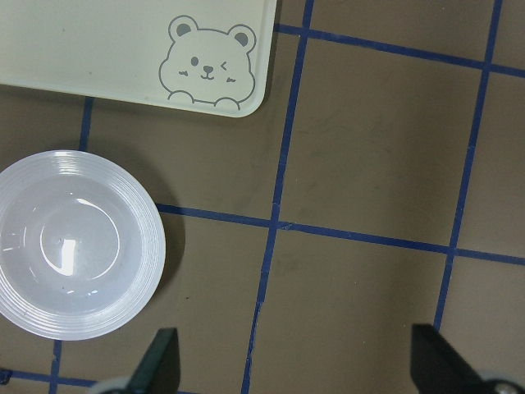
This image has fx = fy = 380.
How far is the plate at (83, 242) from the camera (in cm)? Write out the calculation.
Real size ~ 22.5 cm
Edges: (82, 152), (82, 338)
Size in the image = 338 - 152 = 186 px
Depth = focal length * real size / size in the image = 380 * 22.5 / 186 = 46.0 cm
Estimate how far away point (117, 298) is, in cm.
46.3
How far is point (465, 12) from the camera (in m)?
0.477
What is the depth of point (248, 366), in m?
0.498
